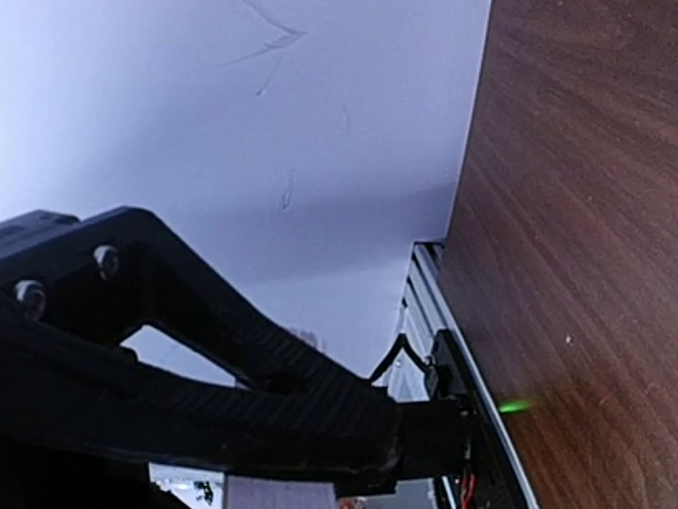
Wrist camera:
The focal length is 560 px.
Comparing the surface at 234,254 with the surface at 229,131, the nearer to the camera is the surface at 229,131.
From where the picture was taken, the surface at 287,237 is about 22 inches away.
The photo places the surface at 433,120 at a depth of 20 inches.
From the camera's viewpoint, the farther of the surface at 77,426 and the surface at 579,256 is the surface at 579,256.
